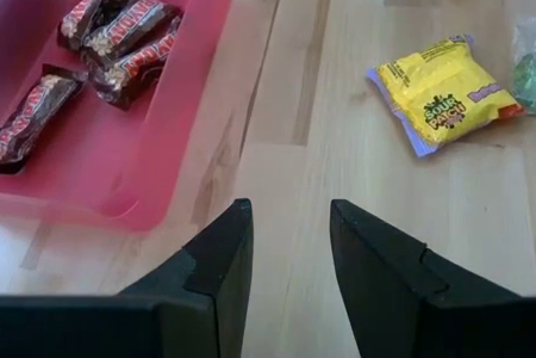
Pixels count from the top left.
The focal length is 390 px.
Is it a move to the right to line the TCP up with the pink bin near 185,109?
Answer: no
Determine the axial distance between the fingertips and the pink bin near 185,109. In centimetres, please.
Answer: 16
